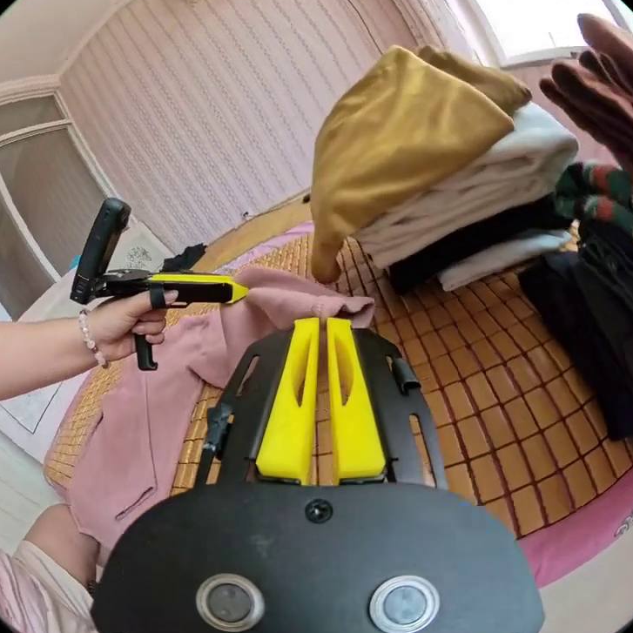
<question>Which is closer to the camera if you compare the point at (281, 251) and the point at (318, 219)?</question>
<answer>The point at (318, 219).</answer>
